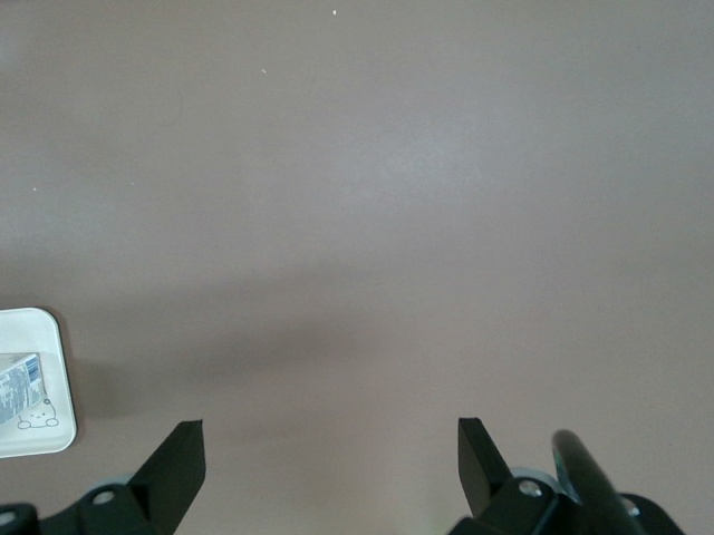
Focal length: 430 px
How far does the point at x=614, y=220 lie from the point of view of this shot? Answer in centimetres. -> about 61.0 centimetres
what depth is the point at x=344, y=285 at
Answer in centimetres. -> about 61.9 centimetres
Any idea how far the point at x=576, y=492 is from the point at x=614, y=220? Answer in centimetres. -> about 59.4 centimetres
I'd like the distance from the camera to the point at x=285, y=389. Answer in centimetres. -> about 63.9 centimetres
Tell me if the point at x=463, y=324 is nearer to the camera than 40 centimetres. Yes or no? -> no
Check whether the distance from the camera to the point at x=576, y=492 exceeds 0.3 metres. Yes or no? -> no
